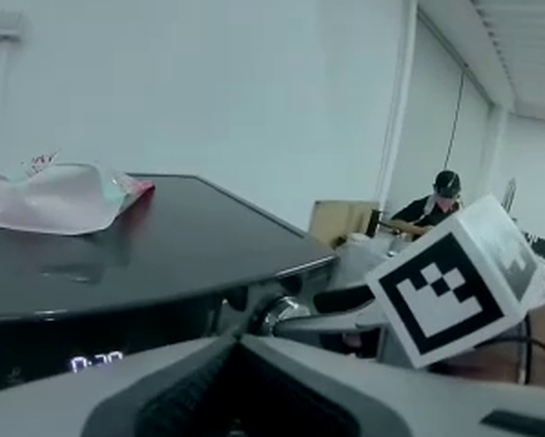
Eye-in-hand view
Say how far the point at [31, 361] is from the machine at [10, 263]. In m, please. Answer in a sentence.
It comes to 0.095 m.
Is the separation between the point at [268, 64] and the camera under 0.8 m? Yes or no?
No
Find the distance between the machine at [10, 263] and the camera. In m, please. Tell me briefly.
0.173 m from the camera.
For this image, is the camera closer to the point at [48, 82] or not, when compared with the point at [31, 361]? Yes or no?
No
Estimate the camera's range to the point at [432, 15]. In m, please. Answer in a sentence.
The depth is 1.922 m.
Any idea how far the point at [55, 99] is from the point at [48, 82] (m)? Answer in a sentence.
It's about 0.053 m.
